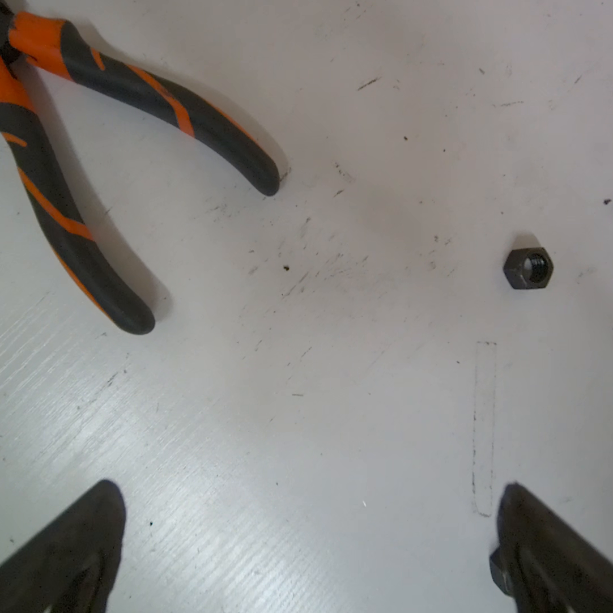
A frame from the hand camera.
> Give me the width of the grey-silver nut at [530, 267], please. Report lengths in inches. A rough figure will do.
1 in
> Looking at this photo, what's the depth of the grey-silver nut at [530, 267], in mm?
201 mm
